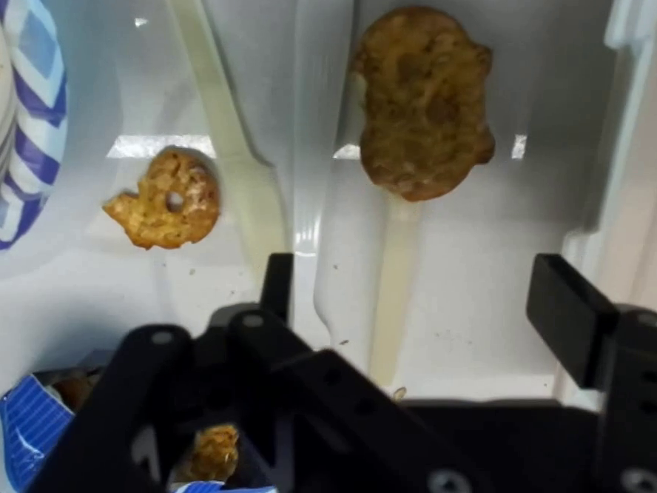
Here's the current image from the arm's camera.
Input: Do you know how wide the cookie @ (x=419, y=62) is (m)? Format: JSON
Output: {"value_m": 0.036}
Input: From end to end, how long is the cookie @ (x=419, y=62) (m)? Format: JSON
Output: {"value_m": 0.058}
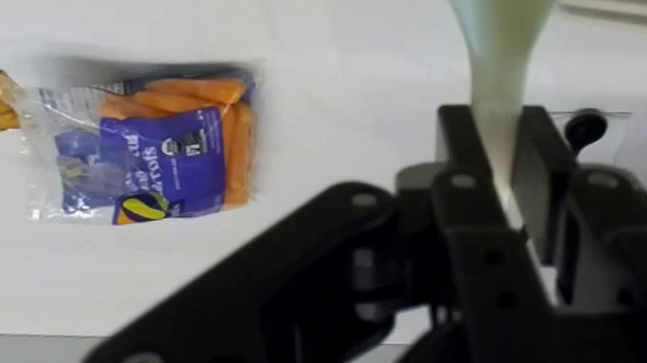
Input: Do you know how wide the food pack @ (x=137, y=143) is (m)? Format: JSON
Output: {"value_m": 0.069}
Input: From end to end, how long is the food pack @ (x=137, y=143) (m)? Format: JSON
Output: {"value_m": 0.107}
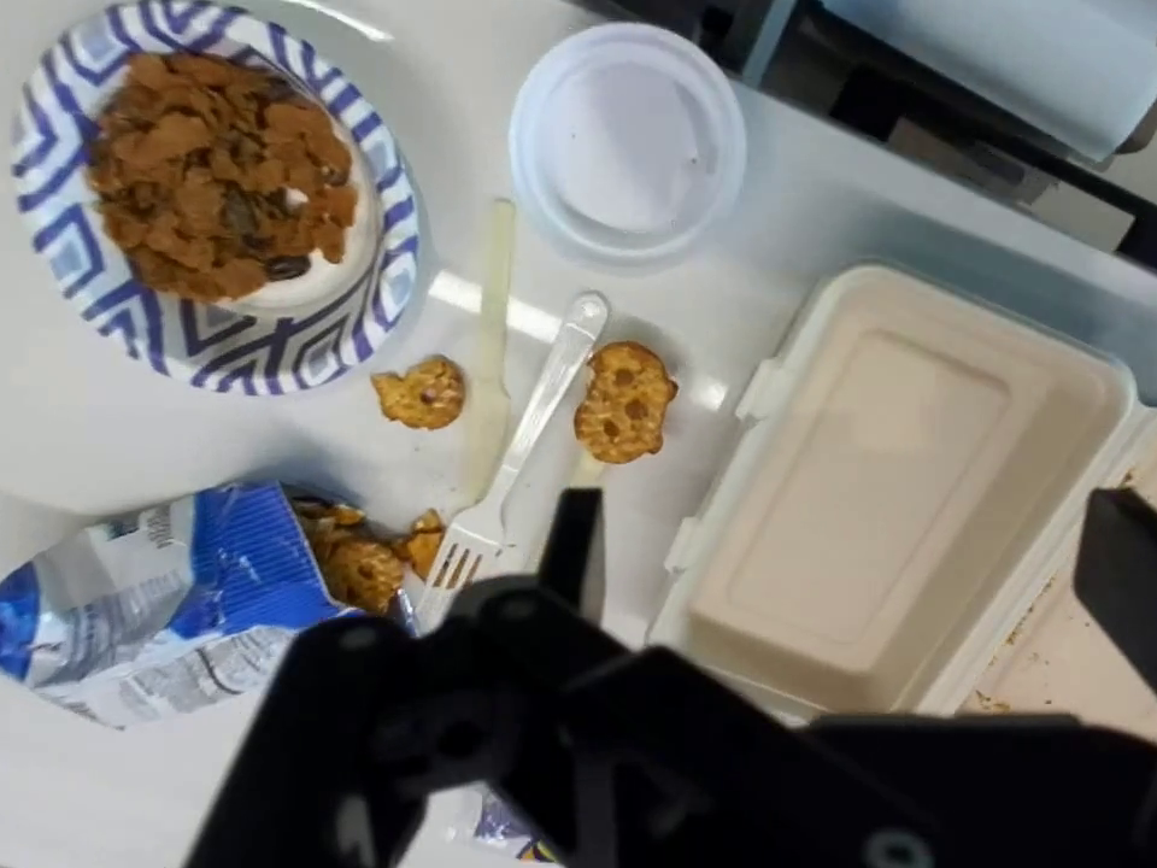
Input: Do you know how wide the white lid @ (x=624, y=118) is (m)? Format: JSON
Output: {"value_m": 0.095}
